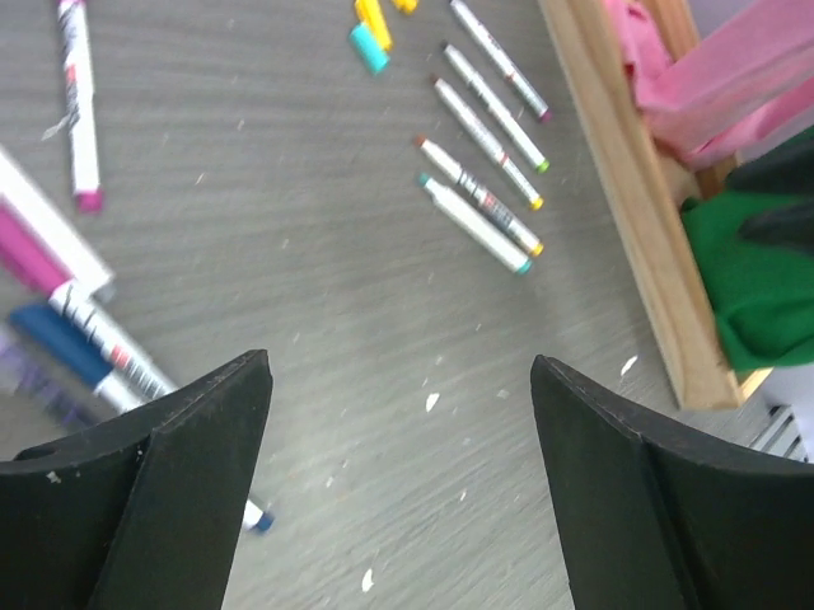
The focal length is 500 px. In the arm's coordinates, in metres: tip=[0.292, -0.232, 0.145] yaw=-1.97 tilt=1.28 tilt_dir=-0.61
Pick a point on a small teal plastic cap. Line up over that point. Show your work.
Small teal plastic cap: at (374, 56)
Where the gripper would land: (251, 406)
Offset right in the image ≈ 0.050 m
Offset up in the image ≈ 0.236 m
Image right, in the arm's axes = (cos(yaw), sin(yaw)) = (cos(-1.97), sin(-1.97)) = (-0.389, -0.921)
Image up, in the arm's axes = (-sin(yaw), cos(yaw)) = (0.921, -0.389)
Move = offset right · image right + offset up · image up = 0.050 · (-0.389, -0.921) + 0.236 · (0.921, -0.389) = (0.198, -0.138) m
New position = tip + move = (0.292, -0.232) + (0.198, -0.138) = (0.490, -0.370) m
Length of the move = √(0.198² + (-0.138)²) = 0.241 m
Lined up already (within 0.02 m)? 0.241 ≥ 0.02, so no
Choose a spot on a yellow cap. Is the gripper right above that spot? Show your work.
Yellow cap: at (379, 31)
Where the gripper would land: (251, 406)
Offset right in the image ≈ 0.052 m
Offset up in the image ≈ 0.257 m
Image right, in the arm's axes = (cos(yaw), sin(yaw)) = (cos(-1.97), sin(-1.97)) = (-0.389, -0.921)
Image up, in the arm's axes = (-sin(yaw), cos(yaw)) = (0.921, -0.389)
Move = offset right · image right + offset up · image up = 0.052 · (-0.389, -0.921) + 0.257 · (0.921, -0.389) = (0.216, -0.148) m
New position = tip + move = (0.292, -0.232) + (0.216, -0.148) = (0.508, -0.380) m
Length of the move = √(0.216² + (-0.148)²) = 0.262 m
Lined up (within 0.02 m)? 0.262 ≥ 0.02, so no
